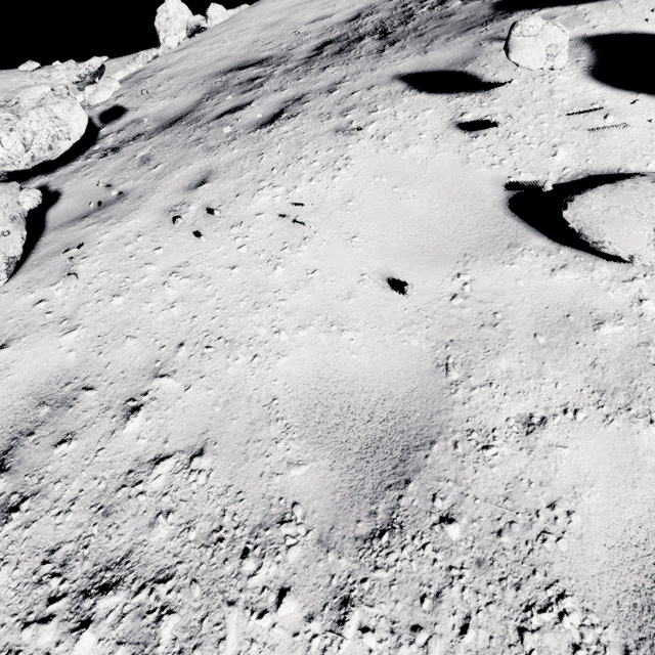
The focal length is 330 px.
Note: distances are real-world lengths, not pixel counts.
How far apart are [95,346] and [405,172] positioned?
272cm

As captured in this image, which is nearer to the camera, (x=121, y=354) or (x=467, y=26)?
(x=121, y=354)

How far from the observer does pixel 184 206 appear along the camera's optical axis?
3.06 metres

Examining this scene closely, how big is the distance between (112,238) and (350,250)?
7.15ft

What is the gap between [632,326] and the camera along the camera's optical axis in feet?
6.00

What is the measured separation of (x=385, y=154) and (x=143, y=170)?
2955 millimetres

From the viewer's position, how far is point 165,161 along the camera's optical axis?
3973 mm

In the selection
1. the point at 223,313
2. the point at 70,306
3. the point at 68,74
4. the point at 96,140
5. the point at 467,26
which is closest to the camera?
the point at 223,313

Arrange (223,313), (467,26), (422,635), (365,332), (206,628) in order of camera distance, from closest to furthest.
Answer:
1. (422,635)
2. (206,628)
3. (365,332)
4. (223,313)
5. (467,26)

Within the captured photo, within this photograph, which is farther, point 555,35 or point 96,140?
point 96,140

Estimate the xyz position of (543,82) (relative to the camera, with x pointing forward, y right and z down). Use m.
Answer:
(3.04, 2.01, -2.28)

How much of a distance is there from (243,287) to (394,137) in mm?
2019

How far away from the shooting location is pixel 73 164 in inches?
196

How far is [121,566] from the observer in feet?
4.68

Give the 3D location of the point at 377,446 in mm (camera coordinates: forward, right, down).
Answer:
(1603, 243, 583)

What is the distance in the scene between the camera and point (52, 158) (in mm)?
4242

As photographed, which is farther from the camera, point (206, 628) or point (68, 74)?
point (68, 74)

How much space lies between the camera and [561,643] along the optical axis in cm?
114

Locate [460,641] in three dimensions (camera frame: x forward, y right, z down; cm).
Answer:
(117, 47, 112)

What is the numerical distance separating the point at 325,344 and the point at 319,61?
17.2 ft

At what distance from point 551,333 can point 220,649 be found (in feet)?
7.03

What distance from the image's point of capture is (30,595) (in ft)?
4.60

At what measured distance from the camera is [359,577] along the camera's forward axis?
1.31m
